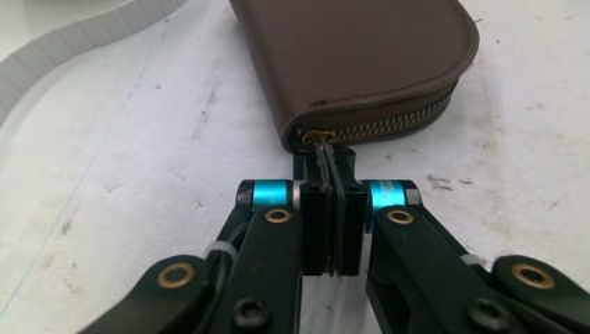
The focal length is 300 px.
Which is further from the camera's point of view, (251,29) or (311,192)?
(251,29)

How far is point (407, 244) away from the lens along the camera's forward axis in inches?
2.45

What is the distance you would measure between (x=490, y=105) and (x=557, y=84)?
0.111 feet

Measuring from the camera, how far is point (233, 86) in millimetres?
142

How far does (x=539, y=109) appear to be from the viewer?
12.7 centimetres

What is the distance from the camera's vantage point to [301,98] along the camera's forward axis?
100mm

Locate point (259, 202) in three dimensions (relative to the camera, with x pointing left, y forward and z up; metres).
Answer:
(0.009, 0.080, -0.009)

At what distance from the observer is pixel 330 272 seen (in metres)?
0.09

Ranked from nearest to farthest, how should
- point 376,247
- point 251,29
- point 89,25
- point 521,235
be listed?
1. point 376,247
2. point 521,235
3. point 251,29
4. point 89,25

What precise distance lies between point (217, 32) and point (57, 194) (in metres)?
0.11

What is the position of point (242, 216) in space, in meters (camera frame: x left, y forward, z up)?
(0.014, 0.079, -0.013)

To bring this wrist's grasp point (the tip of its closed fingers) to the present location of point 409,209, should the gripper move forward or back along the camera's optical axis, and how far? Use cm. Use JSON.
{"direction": "back", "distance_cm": 4.0}

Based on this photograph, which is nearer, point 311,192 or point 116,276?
point 311,192

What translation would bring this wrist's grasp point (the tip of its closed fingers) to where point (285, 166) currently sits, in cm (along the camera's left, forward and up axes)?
(1.3, 0.6, 0.8)

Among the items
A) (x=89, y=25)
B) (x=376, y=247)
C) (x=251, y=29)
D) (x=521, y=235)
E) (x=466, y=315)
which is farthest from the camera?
(x=89, y=25)

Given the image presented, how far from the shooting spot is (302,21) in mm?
119

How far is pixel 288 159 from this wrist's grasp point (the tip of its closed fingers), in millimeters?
18

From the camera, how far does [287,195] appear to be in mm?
80

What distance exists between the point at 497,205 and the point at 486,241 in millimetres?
15

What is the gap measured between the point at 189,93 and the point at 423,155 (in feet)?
0.35

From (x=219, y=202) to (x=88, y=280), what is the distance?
0.165ft

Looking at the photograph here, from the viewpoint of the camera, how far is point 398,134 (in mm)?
124

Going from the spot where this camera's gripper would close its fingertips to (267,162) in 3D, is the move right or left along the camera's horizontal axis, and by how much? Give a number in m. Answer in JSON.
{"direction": "left", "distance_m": 0.020}

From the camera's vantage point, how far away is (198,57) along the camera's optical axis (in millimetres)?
153

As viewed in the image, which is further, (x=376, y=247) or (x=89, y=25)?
(x=89, y=25)

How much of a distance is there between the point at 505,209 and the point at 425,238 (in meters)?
0.06

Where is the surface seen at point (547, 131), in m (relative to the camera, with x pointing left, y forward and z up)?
(-0.102, 0.121, 0.014)
